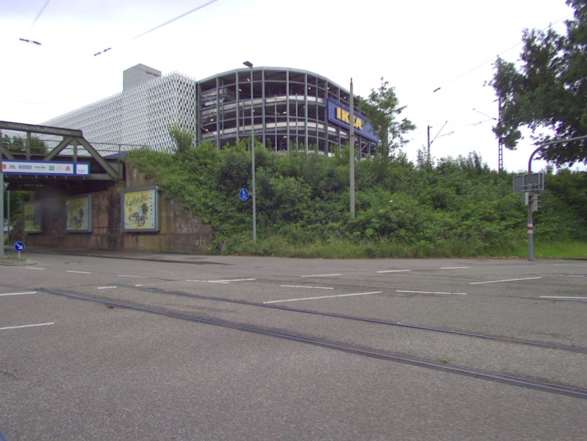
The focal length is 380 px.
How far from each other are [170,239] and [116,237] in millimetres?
6114

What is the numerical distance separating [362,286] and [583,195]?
37348mm

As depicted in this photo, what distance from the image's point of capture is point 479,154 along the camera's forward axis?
124ft

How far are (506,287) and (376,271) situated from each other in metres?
4.95

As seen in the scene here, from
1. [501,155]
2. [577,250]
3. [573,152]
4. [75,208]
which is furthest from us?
[501,155]

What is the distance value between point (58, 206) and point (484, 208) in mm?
32793

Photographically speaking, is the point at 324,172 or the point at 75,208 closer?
the point at 324,172

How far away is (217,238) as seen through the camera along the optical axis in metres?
21.1

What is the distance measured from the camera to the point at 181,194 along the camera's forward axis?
23.4 m

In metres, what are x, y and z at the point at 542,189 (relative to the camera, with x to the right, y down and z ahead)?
(11.64, -1.43, 18.52)

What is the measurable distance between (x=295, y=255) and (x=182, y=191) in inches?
363

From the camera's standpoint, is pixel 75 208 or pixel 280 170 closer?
pixel 280 170

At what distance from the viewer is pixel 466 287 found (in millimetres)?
9548

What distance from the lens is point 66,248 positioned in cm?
3049

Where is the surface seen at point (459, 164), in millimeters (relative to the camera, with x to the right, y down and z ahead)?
(14758, -4910, 34952)

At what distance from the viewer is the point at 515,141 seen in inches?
1201

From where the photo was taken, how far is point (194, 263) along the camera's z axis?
17.7 m

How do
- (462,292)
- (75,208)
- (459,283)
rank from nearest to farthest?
(462,292) < (459,283) < (75,208)

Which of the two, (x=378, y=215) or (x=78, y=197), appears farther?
(x=78, y=197)

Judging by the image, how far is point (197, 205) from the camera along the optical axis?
892 inches

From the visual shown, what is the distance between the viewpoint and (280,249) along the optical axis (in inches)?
767

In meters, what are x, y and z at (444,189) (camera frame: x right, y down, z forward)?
(10.16, -2.01, 26.41)

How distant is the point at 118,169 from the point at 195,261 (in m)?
13.3
